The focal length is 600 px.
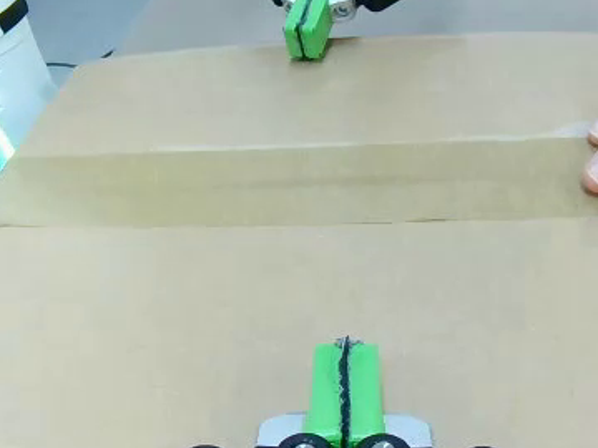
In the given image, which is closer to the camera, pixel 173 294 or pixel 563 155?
pixel 173 294

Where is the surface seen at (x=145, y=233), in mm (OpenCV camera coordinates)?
(-55, 3, 212)

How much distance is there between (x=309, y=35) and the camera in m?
0.289

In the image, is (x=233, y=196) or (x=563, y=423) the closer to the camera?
(x=563, y=423)

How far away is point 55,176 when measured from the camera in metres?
0.258

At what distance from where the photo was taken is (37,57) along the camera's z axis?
26.52 inches

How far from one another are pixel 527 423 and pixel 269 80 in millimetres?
212

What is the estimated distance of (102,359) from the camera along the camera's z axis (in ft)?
0.567

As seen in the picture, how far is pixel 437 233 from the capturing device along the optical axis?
19.3 cm

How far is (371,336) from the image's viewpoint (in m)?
0.167

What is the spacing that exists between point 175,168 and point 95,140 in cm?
5.4

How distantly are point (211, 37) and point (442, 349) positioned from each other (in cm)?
49.0

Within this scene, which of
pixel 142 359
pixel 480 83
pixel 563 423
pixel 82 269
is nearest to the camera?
pixel 563 423

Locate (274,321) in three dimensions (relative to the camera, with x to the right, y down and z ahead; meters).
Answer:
(-0.007, 0.029, 0.176)

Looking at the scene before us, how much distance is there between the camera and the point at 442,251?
0.187 m

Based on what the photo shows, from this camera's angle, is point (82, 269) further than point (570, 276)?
Yes

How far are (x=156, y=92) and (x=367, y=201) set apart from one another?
0.481 ft

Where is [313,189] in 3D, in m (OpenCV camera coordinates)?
(0.005, -0.013, 0.227)

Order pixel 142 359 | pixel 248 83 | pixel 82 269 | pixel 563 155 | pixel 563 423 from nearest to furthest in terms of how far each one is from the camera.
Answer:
pixel 563 423
pixel 142 359
pixel 82 269
pixel 563 155
pixel 248 83

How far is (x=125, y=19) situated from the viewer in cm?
284.0

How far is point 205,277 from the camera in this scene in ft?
0.630

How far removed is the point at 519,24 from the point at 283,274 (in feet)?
1.481

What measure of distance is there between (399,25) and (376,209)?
15.48 inches
